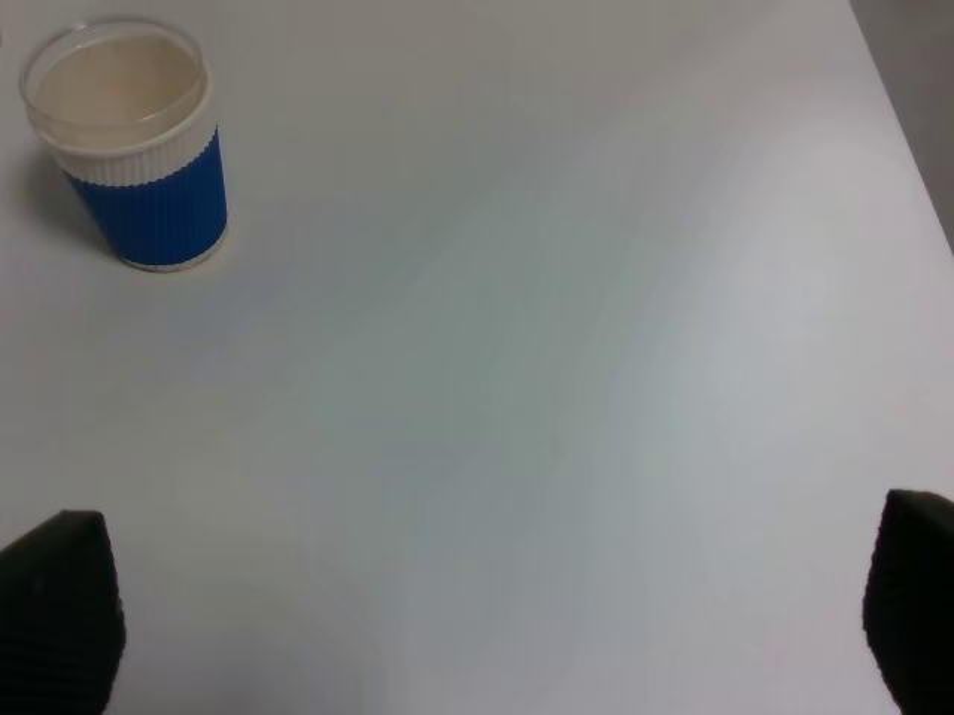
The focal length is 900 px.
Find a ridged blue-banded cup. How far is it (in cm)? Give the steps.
Pixel: (117, 90)
Endpoints: (68, 178), (213, 105)
Size in pixels = sqrt((213 - 68)**2 + (178 - 105)**2) = 162 px
Actual size ~ 6.8 cm
Depth = focal length * actual size / size in pixels = 900 * 6.8 / 162 = 37.8 cm
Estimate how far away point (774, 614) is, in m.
0.35
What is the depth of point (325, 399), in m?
0.40
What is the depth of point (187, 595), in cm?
34.1
